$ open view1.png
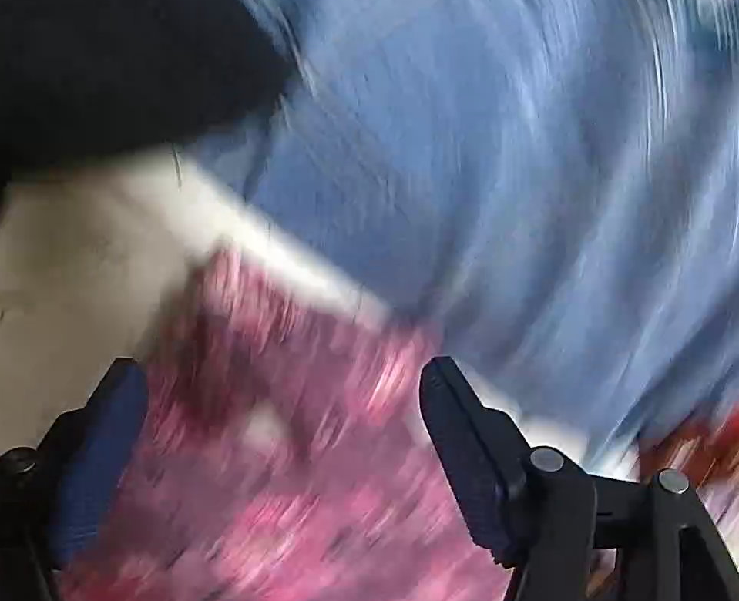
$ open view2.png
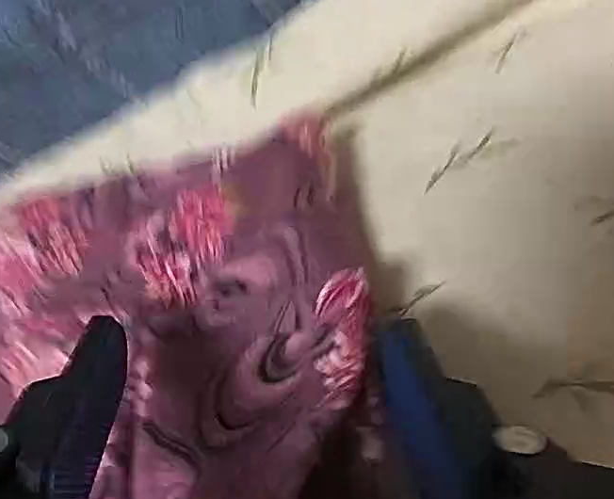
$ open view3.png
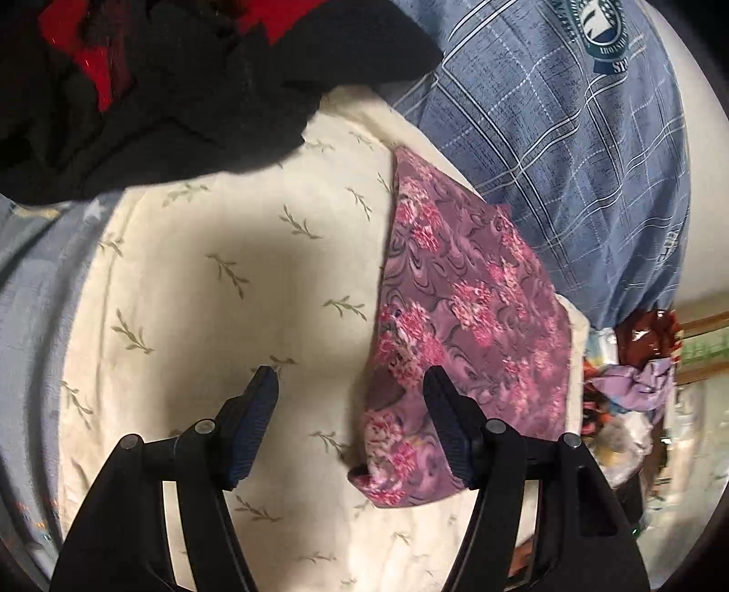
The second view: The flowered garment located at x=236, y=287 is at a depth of 157 millimeters.
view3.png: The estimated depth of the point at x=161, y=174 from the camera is 121 millimeters.
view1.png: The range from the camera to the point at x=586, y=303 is 273 millimeters.
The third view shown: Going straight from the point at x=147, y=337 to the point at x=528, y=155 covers 369 millimeters.
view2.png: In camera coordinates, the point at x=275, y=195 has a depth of 159 millimeters.
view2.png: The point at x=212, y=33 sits 196 millimeters from the camera.
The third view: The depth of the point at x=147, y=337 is 103 millimeters.
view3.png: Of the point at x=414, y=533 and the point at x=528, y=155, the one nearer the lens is the point at x=414, y=533.
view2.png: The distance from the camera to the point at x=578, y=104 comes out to 151 millimeters.
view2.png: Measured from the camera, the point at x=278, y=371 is 140 millimeters away.
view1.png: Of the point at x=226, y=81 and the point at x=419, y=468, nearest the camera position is the point at x=226, y=81.
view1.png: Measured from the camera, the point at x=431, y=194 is 189 millimeters away.
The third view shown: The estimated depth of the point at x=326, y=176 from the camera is 184 millimeters.
